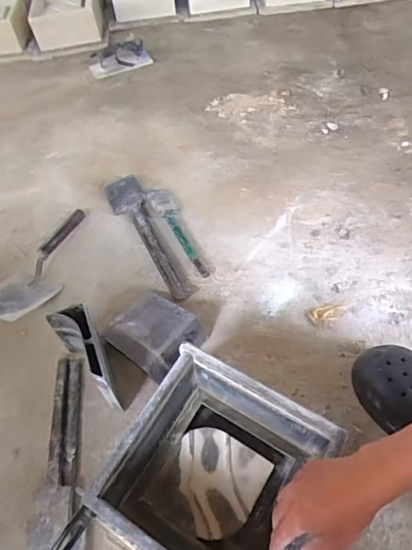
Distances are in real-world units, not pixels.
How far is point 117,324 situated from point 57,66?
3.123ft

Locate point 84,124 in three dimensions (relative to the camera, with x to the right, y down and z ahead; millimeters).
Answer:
(-305, -378, 1109)

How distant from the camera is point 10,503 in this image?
62.2 centimetres

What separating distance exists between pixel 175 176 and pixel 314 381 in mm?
515

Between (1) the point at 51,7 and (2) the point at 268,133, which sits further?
(1) the point at 51,7

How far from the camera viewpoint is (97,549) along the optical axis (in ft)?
1.899

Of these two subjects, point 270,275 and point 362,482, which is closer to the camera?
point 362,482

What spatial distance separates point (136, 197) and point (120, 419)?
0.445 meters

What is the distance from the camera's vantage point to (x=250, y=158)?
996 mm

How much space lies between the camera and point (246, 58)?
1.252m

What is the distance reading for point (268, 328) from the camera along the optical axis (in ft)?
2.460

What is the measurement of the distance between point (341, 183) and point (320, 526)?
2.313ft

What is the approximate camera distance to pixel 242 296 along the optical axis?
0.785 meters

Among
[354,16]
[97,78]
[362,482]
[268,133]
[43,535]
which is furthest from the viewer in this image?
[354,16]

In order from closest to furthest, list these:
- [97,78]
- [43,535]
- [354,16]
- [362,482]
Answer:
[362,482], [43,535], [97,78], [354,16]

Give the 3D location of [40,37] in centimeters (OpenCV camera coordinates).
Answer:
(-49.7, -71.3, 132.2)

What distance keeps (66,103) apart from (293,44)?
0.674m

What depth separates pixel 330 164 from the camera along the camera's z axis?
0.995m

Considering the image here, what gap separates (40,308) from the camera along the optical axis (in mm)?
796

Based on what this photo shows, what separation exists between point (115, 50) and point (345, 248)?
0.855m

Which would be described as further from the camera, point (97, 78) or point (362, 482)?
point (97, 78)

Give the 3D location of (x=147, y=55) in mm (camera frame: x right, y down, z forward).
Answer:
(-163, -616, 1236)

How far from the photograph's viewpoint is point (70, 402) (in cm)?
68.9
